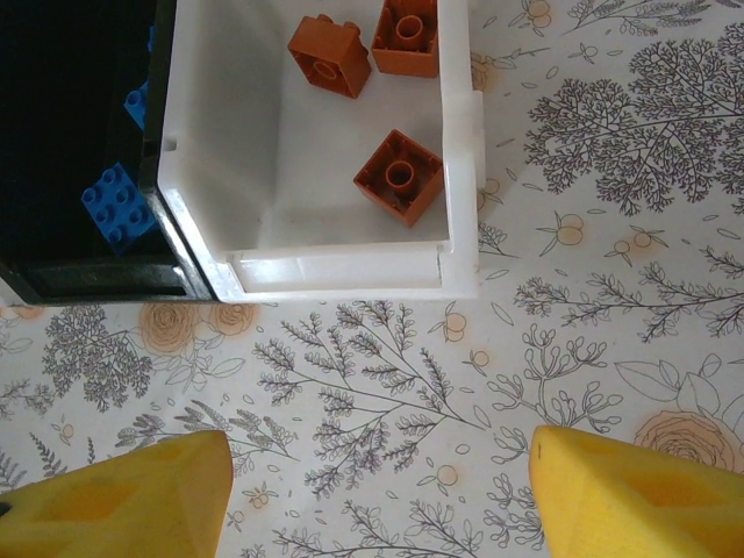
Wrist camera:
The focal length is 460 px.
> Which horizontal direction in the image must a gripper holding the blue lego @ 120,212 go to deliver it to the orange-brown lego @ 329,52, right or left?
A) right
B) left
A) right
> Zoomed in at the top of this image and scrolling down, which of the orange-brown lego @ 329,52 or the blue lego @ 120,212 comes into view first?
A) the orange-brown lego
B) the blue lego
A) the orange-brown lego
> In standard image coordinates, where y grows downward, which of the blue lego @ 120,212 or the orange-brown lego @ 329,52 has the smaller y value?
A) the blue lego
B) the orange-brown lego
B) the orange-brown lego
